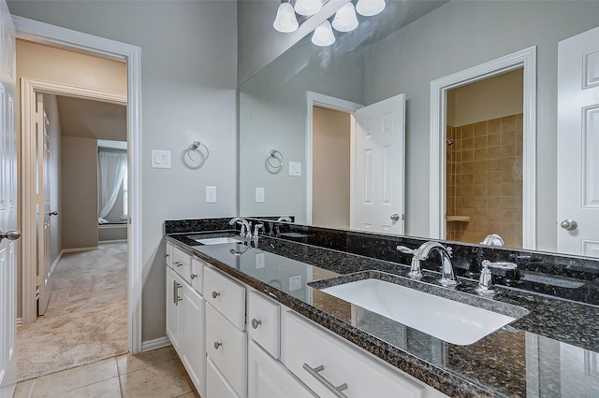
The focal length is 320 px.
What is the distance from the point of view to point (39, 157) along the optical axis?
2814 millimetres

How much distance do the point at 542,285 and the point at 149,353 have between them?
216cm

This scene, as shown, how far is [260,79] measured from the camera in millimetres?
2227

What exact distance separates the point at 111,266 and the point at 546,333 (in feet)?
17.1

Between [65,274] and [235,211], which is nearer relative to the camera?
[235,211]

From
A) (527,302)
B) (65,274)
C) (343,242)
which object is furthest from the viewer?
(65,274)

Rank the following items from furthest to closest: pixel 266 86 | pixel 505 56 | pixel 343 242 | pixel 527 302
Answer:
pixel 266 86 → pixel 343 242 → pixel 505 56 → pixel 527 302

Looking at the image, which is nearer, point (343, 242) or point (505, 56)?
point (505, 56)

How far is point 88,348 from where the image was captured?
212 centimetres

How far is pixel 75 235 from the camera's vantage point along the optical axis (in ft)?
19.7

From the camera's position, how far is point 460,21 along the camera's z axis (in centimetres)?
107

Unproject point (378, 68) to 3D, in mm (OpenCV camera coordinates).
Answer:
(336, -555, 1354)

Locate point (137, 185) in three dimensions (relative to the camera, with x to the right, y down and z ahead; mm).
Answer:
(-1036, -87, 2031)

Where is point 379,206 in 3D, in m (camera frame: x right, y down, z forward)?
(0.34, 0.03, 1.34)

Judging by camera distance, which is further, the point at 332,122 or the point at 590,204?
the point at 332,122

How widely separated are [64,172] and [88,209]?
2.63 ft

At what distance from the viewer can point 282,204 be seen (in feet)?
6.68

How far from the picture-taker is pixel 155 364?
6.33ft

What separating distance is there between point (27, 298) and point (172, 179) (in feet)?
5.34

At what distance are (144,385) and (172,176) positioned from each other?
1.25 m

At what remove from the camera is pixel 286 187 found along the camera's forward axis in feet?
6.61

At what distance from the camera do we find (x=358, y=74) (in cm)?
144

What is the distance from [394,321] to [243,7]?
2415mm
